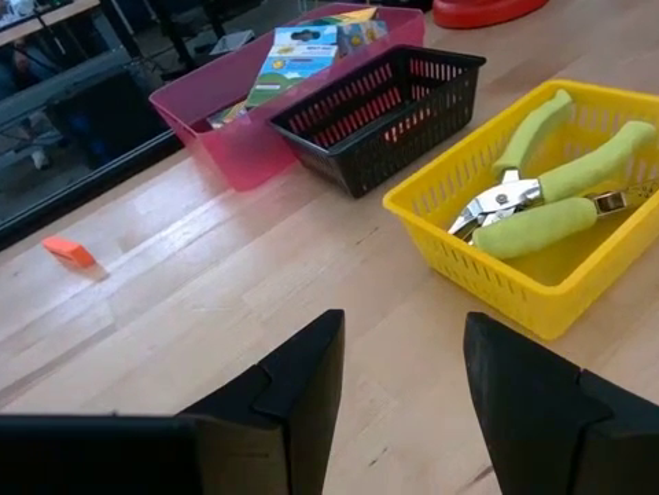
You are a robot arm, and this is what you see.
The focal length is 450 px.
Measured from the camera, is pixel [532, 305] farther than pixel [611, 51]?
No
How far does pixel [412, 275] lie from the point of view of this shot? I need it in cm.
28.1 cm
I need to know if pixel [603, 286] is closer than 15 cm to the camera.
No
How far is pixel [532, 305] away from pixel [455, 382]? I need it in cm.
5.7 cm
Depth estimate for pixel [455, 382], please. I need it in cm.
22.0 cm
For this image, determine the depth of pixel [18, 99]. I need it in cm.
264.4 cm
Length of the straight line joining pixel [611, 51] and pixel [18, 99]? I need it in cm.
309.3 cm
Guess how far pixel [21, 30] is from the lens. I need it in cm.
264.3 cm
